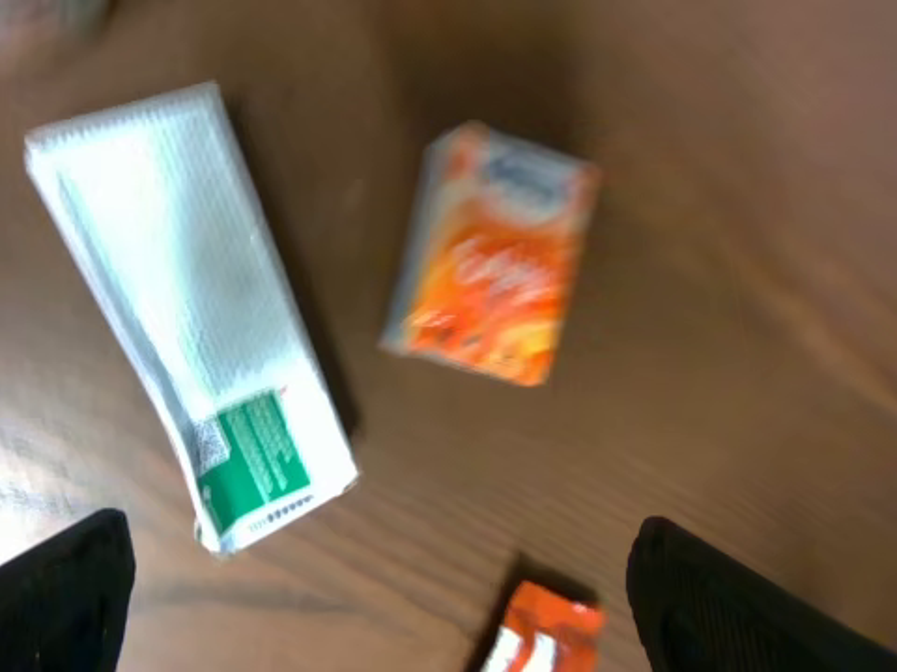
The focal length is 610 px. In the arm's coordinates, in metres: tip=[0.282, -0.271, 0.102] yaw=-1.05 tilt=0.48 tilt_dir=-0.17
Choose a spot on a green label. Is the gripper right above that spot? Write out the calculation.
Green label: at (251, 473)
Going straight down, the gripper lands at: (275, 423)
Gap right in the image ≈ -0.008 m
Gap up in the image ≈ -0.014 m
Image right, in the arm's axes = (cos(yaw), sin(yaw)) = (cos(-1.05), sin(-1.05)) = (0.498, -0.867)
Image up, in the arm's axes = (-sin(yaw), cos(yaw)) = (0.867, 0.498)
Move = gap right × image right + gap up × image up = -0.008 × (0.498, -0.867) + (-0.014) × (0.867, 0.498) = (-0.016, 0.000) m
New position = tip + move = (0.282, -0.271) + (-0.016, 0.000) = (0.266, -0.271) m
Distance to move = √((-0.016)² + 0.000²) = 0.016 m
Lined up (within 0.02 m)? 0.016 < 0.02, so yes
